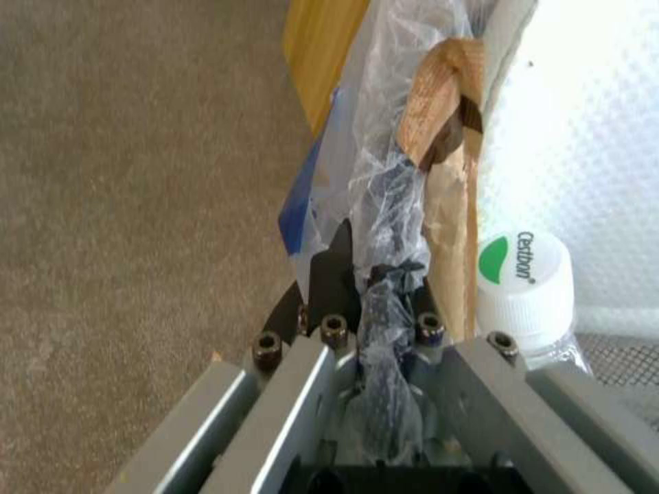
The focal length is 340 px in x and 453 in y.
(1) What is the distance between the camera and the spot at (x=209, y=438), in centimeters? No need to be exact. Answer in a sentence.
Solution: Measured from the camera, the spot at (x=209, y=438) is 7 centimeters away.
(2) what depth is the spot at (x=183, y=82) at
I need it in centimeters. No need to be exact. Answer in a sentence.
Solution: The camera is separated from the spot at (x=183, y=82) by 54 centimeters.
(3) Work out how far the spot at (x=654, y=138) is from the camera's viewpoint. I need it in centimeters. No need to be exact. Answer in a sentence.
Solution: Relative to the camera, the spot at (x=654, y=138) sits at a depth of 13 centimeters.
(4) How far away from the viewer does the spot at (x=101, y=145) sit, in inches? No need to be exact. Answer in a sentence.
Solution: The camera sees the spot at (x=101, y=145) at a depth of 17 inches.
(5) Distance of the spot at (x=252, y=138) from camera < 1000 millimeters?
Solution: yes
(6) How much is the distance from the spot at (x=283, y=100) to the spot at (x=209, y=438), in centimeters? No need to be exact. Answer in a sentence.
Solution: The direct distance between the spot at (x=283, y=100) and the spot at (x=209, y=438) works out to 60 centimeters.
